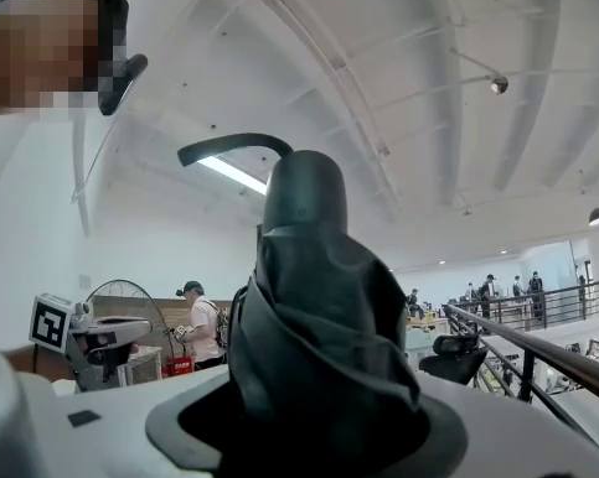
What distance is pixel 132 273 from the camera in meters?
2.067

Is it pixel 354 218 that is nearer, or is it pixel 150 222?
pixel 150 222

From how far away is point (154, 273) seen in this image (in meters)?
2.318

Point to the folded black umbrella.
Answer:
(325, 294)

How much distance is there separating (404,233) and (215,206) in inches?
176.73

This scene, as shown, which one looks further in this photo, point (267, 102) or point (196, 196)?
point (196, 196)

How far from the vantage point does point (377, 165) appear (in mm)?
2832

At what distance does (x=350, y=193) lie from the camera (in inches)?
143.98

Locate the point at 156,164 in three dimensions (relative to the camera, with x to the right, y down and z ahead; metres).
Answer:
(-1.907, -1.062, 2.160)

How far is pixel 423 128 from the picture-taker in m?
2.185

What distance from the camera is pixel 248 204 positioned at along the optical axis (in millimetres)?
3383

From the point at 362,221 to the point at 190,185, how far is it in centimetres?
391.9

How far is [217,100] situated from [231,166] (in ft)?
2.419

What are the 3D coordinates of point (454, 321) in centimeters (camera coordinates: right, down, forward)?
(322.1, 161.1, 293.2)

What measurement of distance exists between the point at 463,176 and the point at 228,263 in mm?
4937

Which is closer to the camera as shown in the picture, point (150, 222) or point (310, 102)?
point (310, 102)

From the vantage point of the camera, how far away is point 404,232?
179.61 inches

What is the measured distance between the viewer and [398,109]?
1.975 metres
